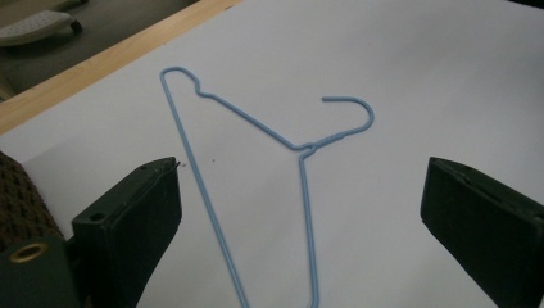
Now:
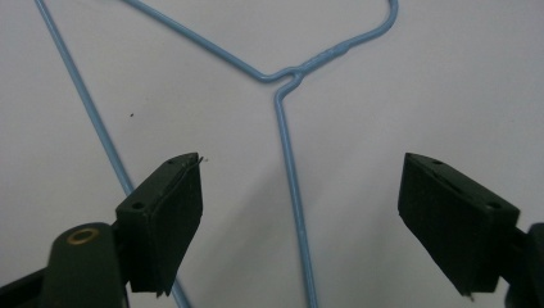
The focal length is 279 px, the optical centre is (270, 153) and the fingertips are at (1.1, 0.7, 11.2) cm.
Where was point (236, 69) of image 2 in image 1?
[278, 141]
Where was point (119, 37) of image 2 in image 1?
[211, 118]
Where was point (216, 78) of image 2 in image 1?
[265, 145]
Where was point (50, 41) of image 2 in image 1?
[171, 116]
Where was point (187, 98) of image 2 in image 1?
[248, 154]
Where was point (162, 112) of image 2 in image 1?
[232, 160]
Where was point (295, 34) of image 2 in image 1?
[314, 125]
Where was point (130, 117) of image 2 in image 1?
[212, 161]
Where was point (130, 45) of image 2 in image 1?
[217, 123]
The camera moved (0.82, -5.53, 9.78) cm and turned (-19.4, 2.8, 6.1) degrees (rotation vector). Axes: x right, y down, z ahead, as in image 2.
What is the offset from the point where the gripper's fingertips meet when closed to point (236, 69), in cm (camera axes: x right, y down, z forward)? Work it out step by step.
Same point in image 1: (278, 141)
Lens distortion: small
With the camera's turn undone = (278, 141) rotated by (19.4, -2.8, -6.1) degrees = (258, 41)
Parallax in y = 41 - 69 = -28 px
Pixels from centre = 41 - 153 = -112 px
Depth = (focal length × move down - pixels from centre × move ahead) / parallax = (279 × (-5.53) - (-112) × 9.78) / (-28) = (-1542.87 - (-1095.36)) / (-28) = -447.51 / (-28) = 16.0 cm
Right of the camera = (x - centre x) × depth / focal length = (236 - 270) × 16.0 / 279 = -1.9 cm
Down from the camera = (y - centre y) × depth / focal length = (69 - 153) × 16.0 / 279 = -4.8 cm
From the fingertips = (right, down, depth) - fingertips = (-1.9, -4.8, 16.0) - (1.1, 0.7, 11.2) = (-3.0, -5.5, 4.8) cm
Between the fingers? no
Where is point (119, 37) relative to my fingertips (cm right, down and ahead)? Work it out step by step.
Same point in image 1: (211, 118)
Lens distortion: small
With the camera's turn undone = (211, 118) rotated by (19.4, -2.8, -6.1) degrees = (180, 21)
Parallax in x = 180 - 119 = 61 px
Pixels from centre = 180 - 270 = -90 px
Depth = (focal length × move right - pixels from centre × move ahead) / parallax = (279 × 0.82 - (-90) × 9.78) / 61 = (228.78 - (-880.2)) / 61 = 1108.98 / 61 = 18.2 cm
Right of the camera ≈ -10.0 cm
Down from the camera ≈ -7.6 cm
From the fingertips = (right, down, depth) - fingertips = (-10.0, -7.6, 18.2) - (1.1, 0.7, 11.2) = (-11.1, -8.3, 7.0) cm
Between the fingers? no
